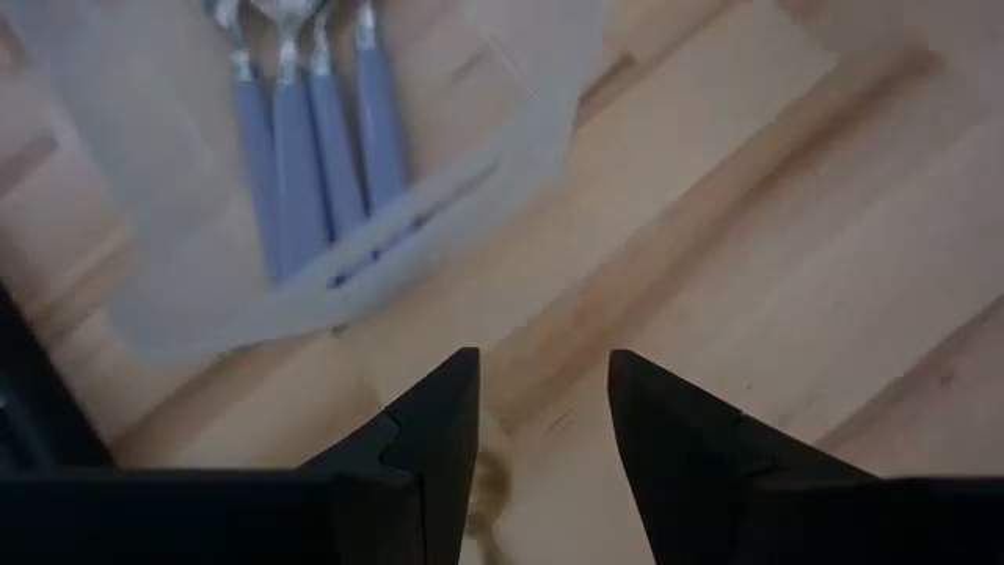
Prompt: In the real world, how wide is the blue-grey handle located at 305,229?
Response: roughly 1.5cm

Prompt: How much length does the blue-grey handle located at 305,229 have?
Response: It comes to about 7.3cm.

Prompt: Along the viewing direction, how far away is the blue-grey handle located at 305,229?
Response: I'd say 18.2cm.

